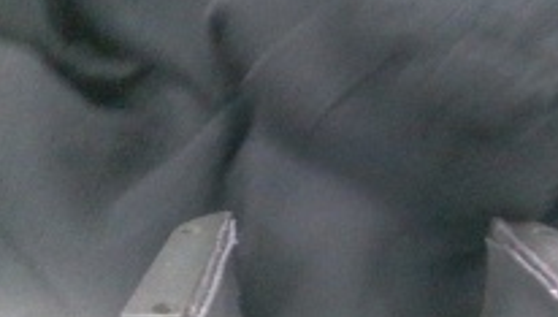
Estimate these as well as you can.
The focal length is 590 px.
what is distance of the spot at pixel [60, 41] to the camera 14.7 centimetres
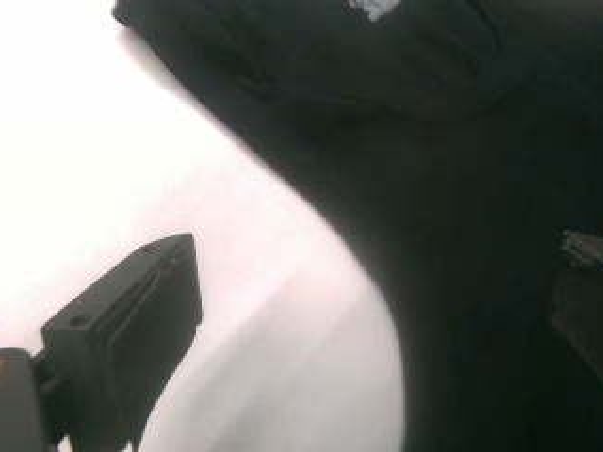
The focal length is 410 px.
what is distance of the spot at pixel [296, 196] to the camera 15.5 centimetres
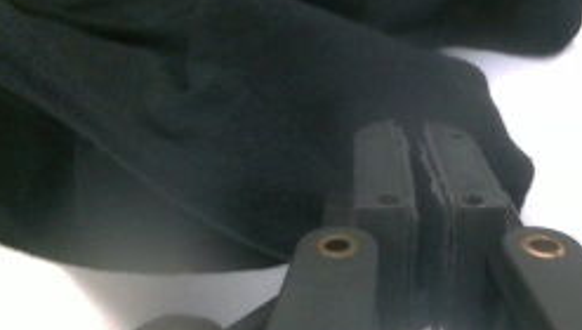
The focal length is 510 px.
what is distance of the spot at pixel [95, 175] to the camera 17.8 centimetres
